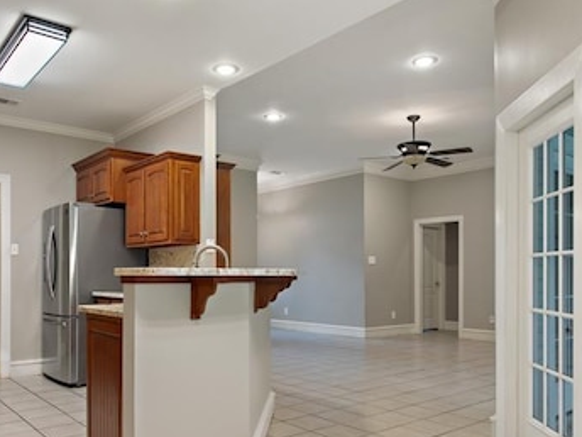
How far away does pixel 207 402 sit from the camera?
235 cm

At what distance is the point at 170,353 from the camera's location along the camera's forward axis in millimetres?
2237

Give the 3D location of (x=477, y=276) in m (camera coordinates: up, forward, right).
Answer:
(-0.94, 8.34, 2.89)

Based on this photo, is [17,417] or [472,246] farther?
[472,246]

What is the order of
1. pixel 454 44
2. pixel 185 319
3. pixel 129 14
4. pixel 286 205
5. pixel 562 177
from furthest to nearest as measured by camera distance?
1. pixel 286 205
2. pixel 454 44
3. pixel 129 14
4. pixel 562 177
5. pixel 185 319

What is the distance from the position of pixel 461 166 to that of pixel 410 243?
59.2 inches

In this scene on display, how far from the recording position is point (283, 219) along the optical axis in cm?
1004

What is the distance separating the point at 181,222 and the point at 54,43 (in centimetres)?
170

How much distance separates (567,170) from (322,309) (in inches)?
263

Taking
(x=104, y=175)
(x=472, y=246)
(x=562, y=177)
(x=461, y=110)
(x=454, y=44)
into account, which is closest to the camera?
(x=562, y=177)

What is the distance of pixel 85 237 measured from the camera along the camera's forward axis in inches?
189

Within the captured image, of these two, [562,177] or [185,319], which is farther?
[562,177]

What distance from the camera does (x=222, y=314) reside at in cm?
245

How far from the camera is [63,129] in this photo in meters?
5.57

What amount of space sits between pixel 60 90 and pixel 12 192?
1.36m

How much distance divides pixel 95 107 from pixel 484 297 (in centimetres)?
628

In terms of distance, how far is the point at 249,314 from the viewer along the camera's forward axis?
259 centimetres

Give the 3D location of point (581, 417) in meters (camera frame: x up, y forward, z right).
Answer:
(-0.84, 2.22, 1.22)

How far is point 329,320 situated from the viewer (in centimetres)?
896

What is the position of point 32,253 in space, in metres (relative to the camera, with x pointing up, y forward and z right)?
(-0.37, 5.24, -2.71)

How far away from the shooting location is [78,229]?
477 centimetres

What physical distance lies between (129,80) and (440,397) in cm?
372

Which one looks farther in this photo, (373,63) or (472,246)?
(472,246)
